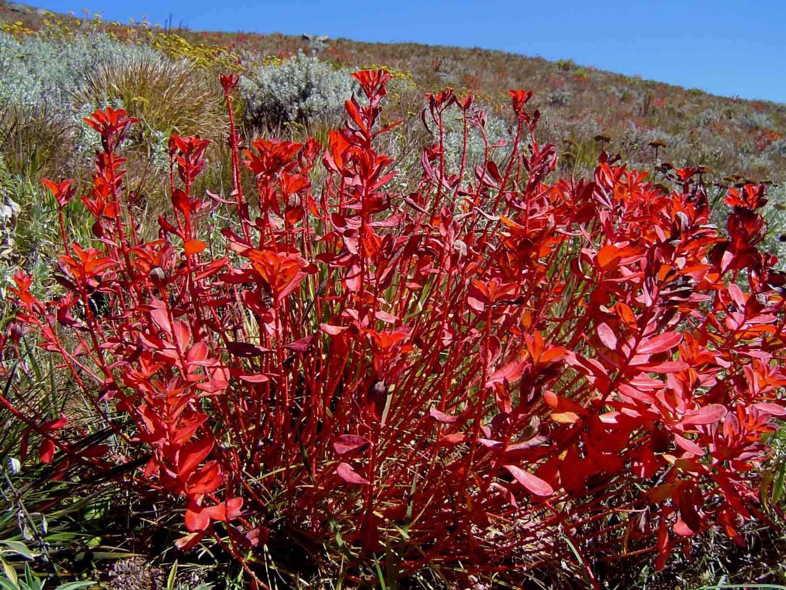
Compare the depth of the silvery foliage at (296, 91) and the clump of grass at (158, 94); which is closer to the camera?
The clump of grass, I think.

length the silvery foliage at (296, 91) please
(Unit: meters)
around 0.625 m

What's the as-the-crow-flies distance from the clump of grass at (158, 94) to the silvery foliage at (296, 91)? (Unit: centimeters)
approx 95.3 cm

